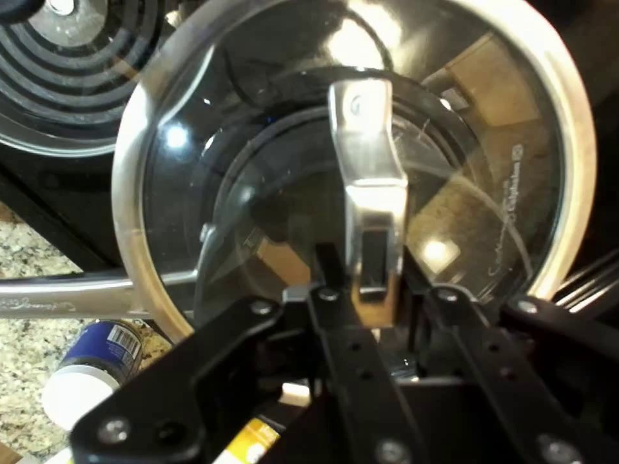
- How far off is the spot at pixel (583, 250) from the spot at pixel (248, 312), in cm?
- 36.7 centimetres
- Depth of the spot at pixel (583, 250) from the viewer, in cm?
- 39.8 centimetres
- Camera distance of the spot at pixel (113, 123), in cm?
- 31.1 centimetres
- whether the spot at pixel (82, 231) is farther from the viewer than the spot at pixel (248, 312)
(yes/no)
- yes
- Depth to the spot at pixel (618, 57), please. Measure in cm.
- 34.0 centimetres
